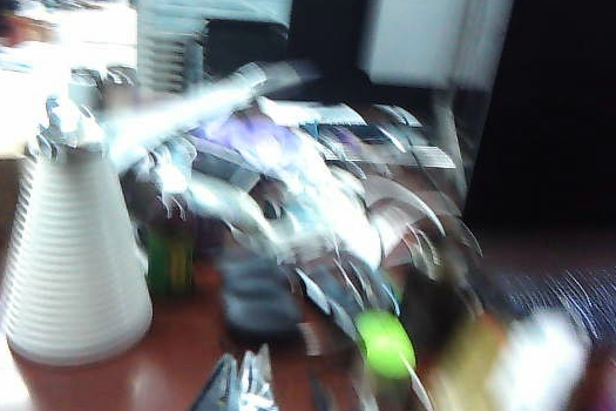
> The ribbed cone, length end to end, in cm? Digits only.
23.2
